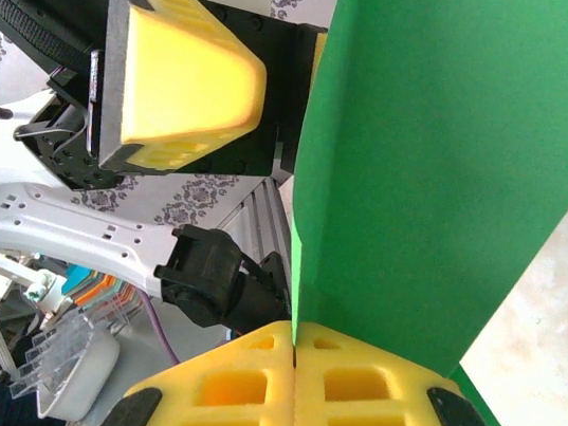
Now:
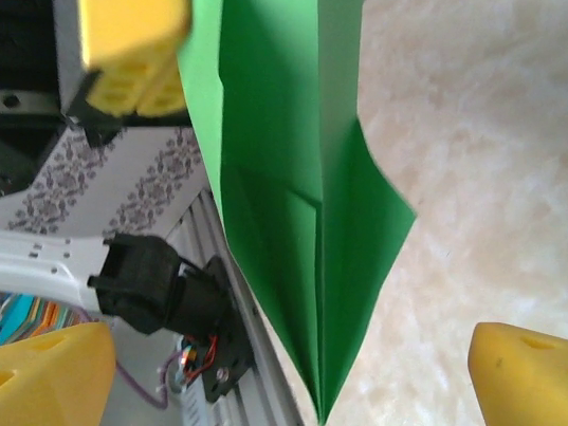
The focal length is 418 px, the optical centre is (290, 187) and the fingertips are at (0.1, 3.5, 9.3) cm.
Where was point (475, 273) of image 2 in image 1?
out of view
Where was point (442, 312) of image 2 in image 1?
[525, 387]
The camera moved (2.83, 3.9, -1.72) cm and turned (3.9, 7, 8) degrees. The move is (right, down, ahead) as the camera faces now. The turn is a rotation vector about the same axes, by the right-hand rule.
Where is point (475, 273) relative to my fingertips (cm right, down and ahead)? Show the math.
In image 1: out of view, so can't triangulate
Estimated depth ~ 28.6 cm
Right of the camera = (x - centre x) * depth / focal length = (475 - 290) * 28.6 / 418 = 12.7 cm
Down from the camera = (y - centre y) * depth / focal length = (273 - 187) * 28.6 / 418 = 5.9 cm
From the fingertips = (right, down, depth) - fingertips = (12.7, 5.9, 28.6) - (0.1, 3.5, 9.3) = (12.6, 2.4, 19.3) cm
Is that point where the fingertips would close? no
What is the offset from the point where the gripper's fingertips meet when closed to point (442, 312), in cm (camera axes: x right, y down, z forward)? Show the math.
In image 1: (525, 387)
Lens distortion: small
With the camera's turn undone = (525, 387) rotated by (-3.9, -7, -8) degrees = (494, 378)
Parallax in y = 378 - 312 = 66 px
Pixels from centre = 378 - 187 = 191 px
Depth = (focal length * move down - pixels from centre * move ahead) / parallax = (418 * 3.9 - 191 * (-1.72)) / 66 = (1630.2 - (-328.52)) / 66 = 1958.72 / 66 = 29.7 cm
Right of the camera ~ 10.9 cm
Down from the camera ~ 9.0 cm
From the fingertips = (right, down, depth) - fingertips = (10.9, 9.0, 29.7) - (0.1, 3.5, 9.3) = (10.8, 5.5, 20.4) cm
Is that point where the fingertips would close? no
